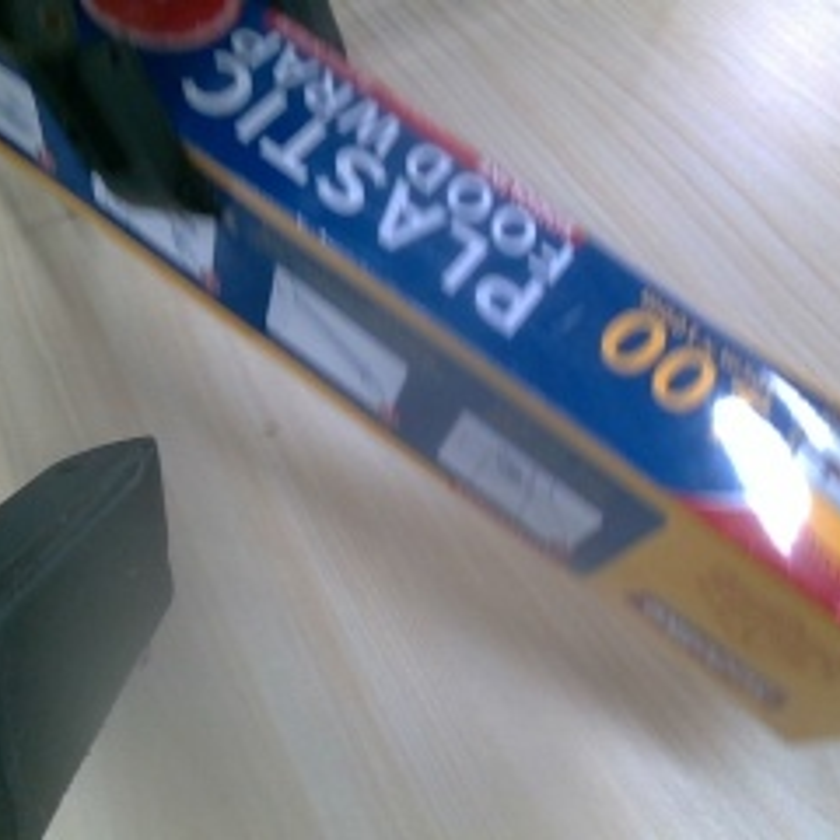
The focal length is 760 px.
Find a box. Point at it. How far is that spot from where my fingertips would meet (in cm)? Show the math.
Where the fingertips would meet: at (503, 463), depth ≈ 11.2 cm
Box: at (659, 456), depth ≈ 14.5 cm
Ahead = object depth − fingertip depth = 14.5 − 11.2 = 3.3 cm
Right of the fingertips ≈ 3.2 cm
Down from the fingertips ≈ 0.1 cm
Straight-line distance = √(ahead² + right² + down²) = √(3.3² + 3.2² + 0.1²) = 4.6 cm
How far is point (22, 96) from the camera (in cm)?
16.9
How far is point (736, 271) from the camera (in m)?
0.305
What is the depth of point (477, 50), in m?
0.381
